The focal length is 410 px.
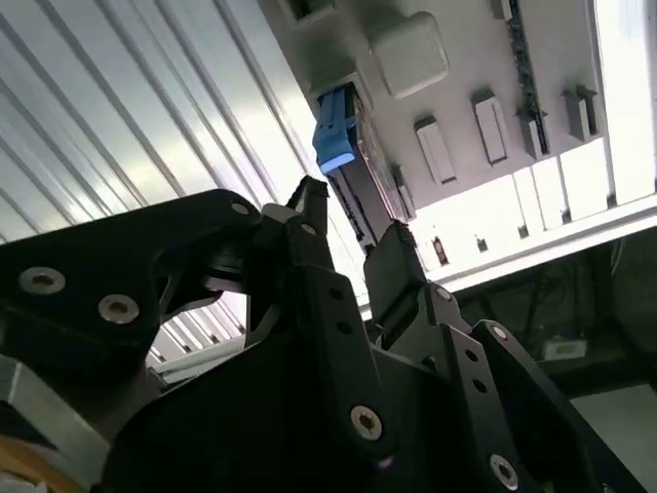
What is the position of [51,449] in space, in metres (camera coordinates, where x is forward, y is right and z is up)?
(0.061, -0.042, -0.031)

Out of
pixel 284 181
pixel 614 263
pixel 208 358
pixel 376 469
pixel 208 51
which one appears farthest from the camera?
pixel 614 263

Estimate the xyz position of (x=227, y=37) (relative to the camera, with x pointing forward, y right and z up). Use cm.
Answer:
(31.0, -7.6, 15.9)

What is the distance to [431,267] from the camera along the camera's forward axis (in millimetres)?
418

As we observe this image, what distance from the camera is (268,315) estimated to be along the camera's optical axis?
9.8 centimetres

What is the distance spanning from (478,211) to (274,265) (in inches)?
12.53

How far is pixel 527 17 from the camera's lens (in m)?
0.287

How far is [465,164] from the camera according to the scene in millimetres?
346

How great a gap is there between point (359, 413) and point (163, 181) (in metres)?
0.360

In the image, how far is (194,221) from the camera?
3.69 inches

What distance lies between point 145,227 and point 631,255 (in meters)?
1.709

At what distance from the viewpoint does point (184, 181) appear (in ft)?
1.234

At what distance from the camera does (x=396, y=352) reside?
0.114 metres

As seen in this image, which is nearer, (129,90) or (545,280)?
(129,90)

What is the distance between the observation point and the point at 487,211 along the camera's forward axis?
38.1 cm

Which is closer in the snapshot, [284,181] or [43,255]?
[43,255]

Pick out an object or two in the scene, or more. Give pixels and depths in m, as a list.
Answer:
- disk (351, 169): 0.197 m

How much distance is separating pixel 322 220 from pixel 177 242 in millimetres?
49
